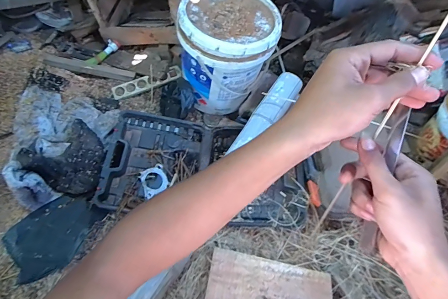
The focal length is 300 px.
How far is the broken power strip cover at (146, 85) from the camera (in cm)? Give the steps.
Opposite edges: (112, 95), (181, 71)
Physical size: about 28.1 cm
Size in pixels = sqrt((181 - 112)^2 + (95 - 71)^2) = 73 px
Distance = focal length * physical size / size in pixels = 300 * 28.1 / 73 = 115.5 cm
